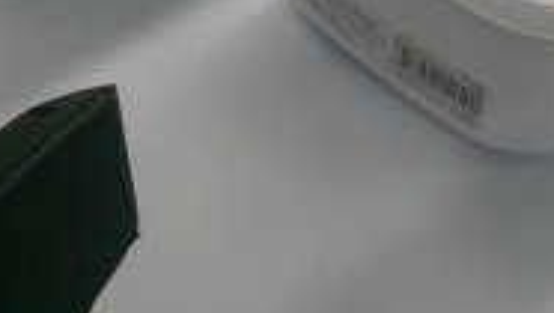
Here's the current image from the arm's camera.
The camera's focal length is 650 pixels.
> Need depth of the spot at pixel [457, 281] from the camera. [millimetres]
around 152 mm
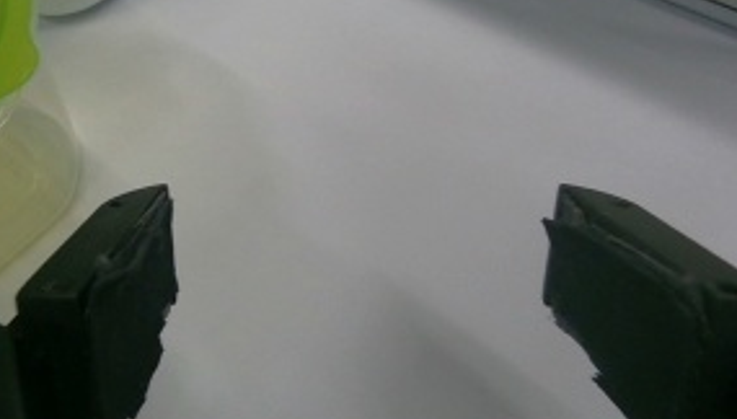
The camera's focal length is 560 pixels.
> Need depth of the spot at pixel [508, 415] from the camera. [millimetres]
around 136 mm
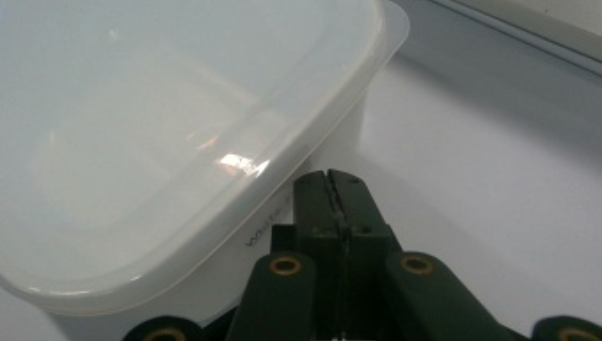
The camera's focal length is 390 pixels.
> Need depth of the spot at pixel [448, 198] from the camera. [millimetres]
around 143 mm
